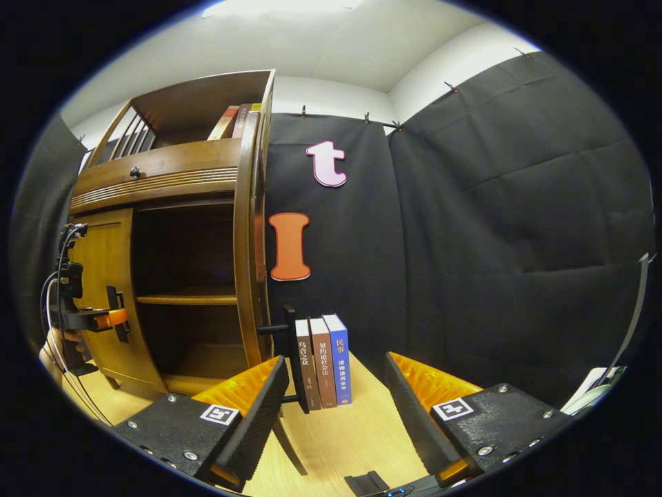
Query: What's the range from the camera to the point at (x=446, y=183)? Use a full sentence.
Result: The point at (x=446, y=183) sits 85.8cm from the camera.
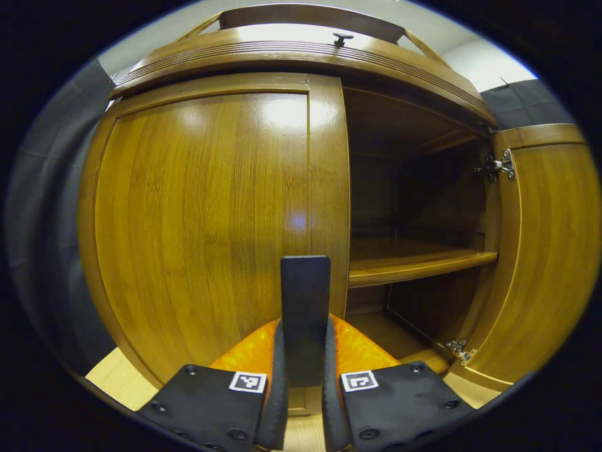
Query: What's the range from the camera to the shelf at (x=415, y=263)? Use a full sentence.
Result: The shelf at (x=415, y=263) sits 20.1cm from the camera.
